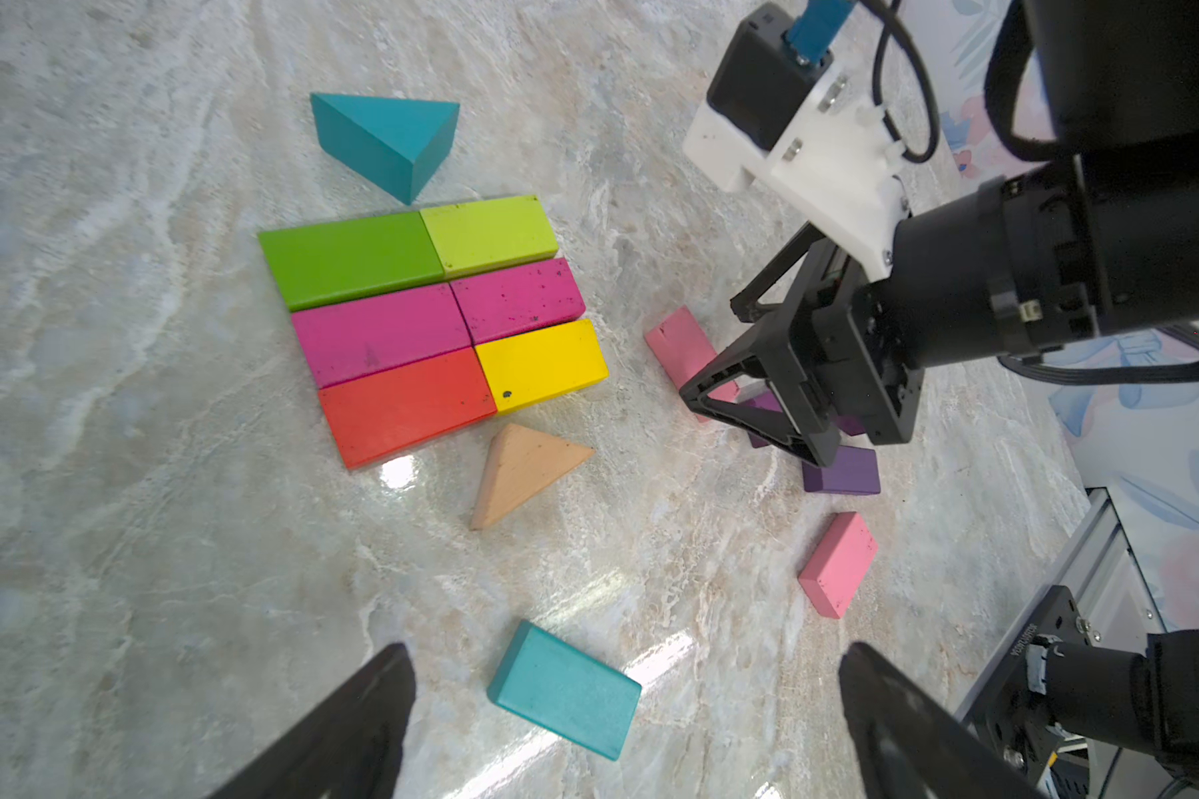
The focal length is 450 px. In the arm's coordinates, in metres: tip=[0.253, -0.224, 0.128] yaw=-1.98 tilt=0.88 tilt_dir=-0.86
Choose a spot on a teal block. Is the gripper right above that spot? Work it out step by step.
Teal block: at (563, 688)
Going straight down, the gripper lands at: (503, 605)
Error right in the image ~ 0.023 m
Error up in the image ~ -0.029 m
Image right, in the arm's axes = (cos(yaw), sin(yaw)) = (cos(-1.98), sin(-1.98)) = (-0.398, -0.917)
Image up, in the arm's axes = (-sin(yaw), cos(yaw)) = (0.917, -0.398)
Move = error right * image right + error up * image up = 0.023 * (-0.398, -0.917) + (-0.029) * (0.917, -0.398) = (-0.036, -0.010) m
New position = tip + move = (0.253, -0.224) + (-0.036, -0.010) = (0.217, -0.234) m
Distance to move = sqrt((-0.036)**2 + (-0.010)**2) = 0.037 m
Lined up (within 0.02 m)? 0.037 >= 0.02, so no
